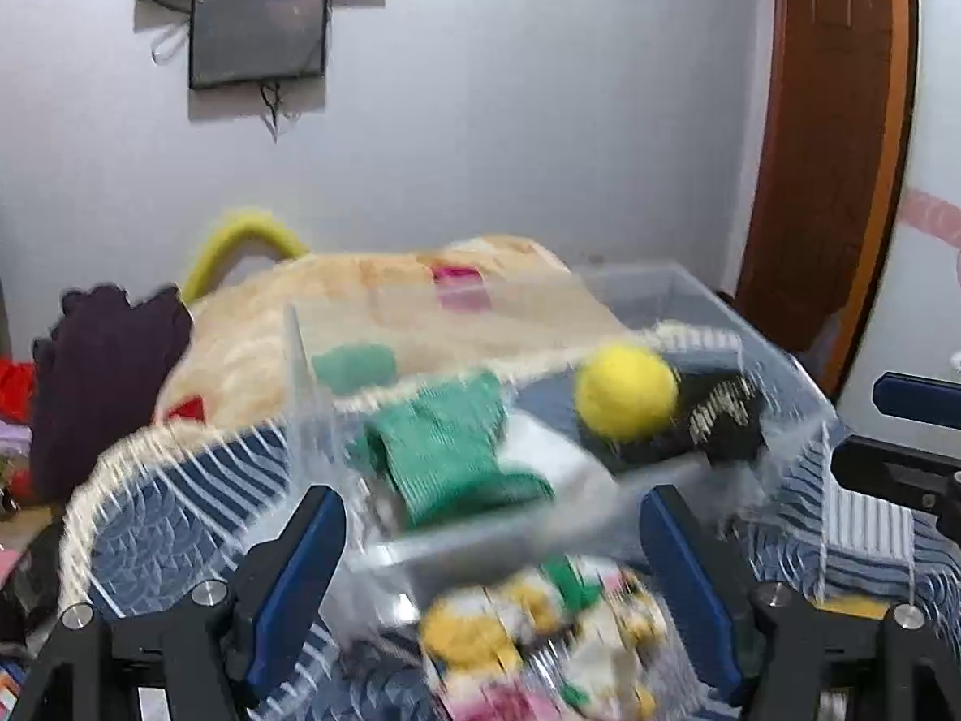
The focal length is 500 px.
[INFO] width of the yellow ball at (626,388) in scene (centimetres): 5.0
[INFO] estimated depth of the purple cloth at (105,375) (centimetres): 53.1
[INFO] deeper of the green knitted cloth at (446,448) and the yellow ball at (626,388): yellow ball
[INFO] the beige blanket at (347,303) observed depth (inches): 10.3
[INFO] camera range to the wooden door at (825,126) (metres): 1.577
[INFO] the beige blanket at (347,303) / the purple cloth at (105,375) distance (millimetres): 530
